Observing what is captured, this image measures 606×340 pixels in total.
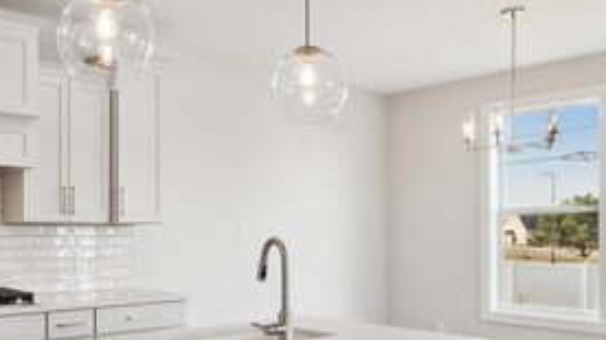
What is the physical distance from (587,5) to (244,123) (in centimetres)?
246

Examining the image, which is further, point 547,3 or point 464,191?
point 464,191

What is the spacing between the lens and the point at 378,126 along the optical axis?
22.9ft

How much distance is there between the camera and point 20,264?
13.1ft

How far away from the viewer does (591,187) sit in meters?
5.85

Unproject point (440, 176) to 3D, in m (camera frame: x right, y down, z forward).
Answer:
(1.22, 0.08, 6.64)

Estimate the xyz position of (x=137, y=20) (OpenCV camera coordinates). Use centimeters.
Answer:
(-53, -47, 219)

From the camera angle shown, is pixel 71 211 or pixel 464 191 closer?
pixel 71 211

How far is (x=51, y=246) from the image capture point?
13.8ft

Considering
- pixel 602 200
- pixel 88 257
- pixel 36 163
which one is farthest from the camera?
pixel 602 200

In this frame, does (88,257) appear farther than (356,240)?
No

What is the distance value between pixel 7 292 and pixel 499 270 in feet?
14.1

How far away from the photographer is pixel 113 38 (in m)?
2.13

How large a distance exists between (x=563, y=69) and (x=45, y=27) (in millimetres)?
4015

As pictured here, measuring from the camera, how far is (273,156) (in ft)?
19.1

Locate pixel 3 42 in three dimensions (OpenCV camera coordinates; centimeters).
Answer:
(-160, -68, 356)

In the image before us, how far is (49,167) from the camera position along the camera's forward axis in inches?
154

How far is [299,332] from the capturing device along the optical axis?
9.39 feet

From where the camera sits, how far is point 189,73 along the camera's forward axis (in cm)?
520

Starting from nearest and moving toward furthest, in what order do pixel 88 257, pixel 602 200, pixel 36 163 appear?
pixel 36 163
pixel 88 257
pixel 602 200

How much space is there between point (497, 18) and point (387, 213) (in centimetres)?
270

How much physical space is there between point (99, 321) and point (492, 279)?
3741mm

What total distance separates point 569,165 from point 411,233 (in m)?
1.51
